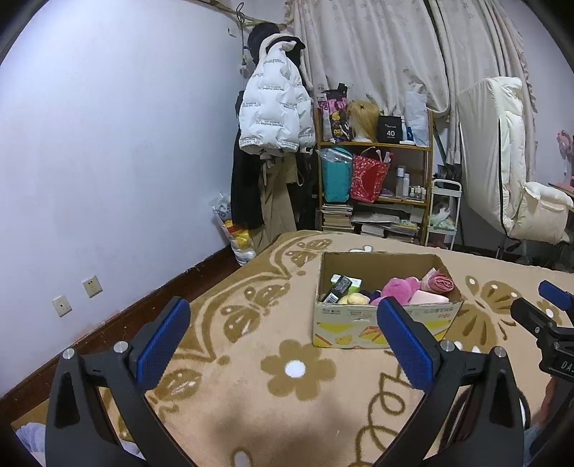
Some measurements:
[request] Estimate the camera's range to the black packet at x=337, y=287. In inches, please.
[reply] about 12.9 inches
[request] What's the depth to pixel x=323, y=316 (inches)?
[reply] about 11.9 inches
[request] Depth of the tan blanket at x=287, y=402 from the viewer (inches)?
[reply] about 9.6 inches
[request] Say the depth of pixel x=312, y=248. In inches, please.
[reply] about 27.8 inches
